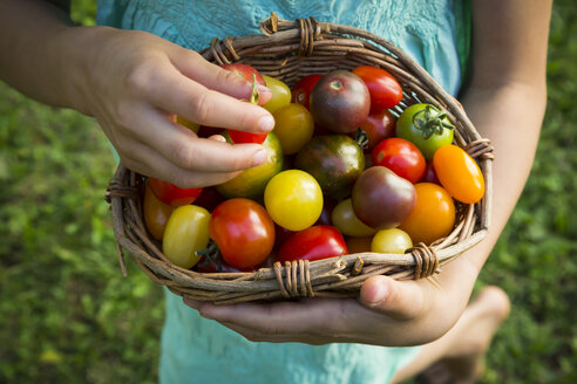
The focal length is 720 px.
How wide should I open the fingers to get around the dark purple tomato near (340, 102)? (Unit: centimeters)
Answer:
The physical width of the dark purple tomato near (340, 102) comes out to 4.2cm.
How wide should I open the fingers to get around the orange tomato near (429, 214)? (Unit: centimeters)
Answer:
The physical width of the orange tomato near (429, 214) comes out to 3.7cm.
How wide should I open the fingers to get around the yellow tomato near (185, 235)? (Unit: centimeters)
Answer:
The physical width of the yellow tomato near (185, 235) comes out to 2.8cm.
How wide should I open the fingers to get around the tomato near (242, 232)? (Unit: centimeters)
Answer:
The physical width of the tomato near (242, 232) comes out to 4.4cm.
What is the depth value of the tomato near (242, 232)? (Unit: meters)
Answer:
The distance from the camera to the tomato near (242, 232) is 0.433m.
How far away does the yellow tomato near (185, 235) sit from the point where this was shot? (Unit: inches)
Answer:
Looking through the camera, the yellow tomato near (185, 235) is about 17.3in away.
